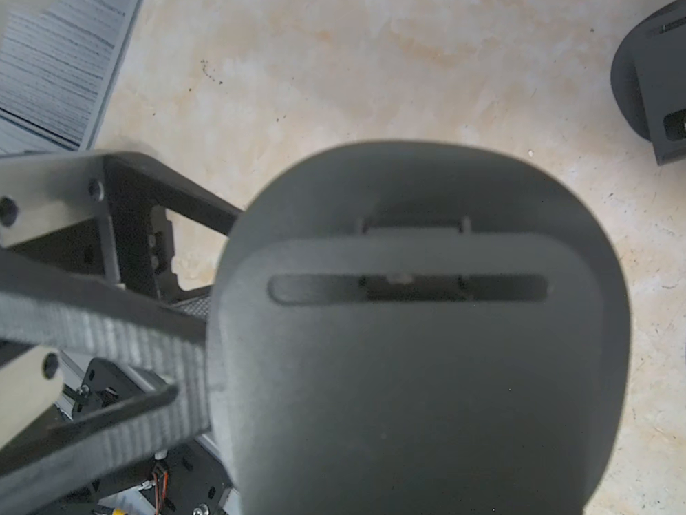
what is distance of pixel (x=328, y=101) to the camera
39.6 centimetres

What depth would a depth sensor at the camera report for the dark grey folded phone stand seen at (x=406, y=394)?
6.6 centimetres

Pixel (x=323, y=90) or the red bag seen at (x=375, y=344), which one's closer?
no red bag in this image

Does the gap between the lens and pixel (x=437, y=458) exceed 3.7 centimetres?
yes

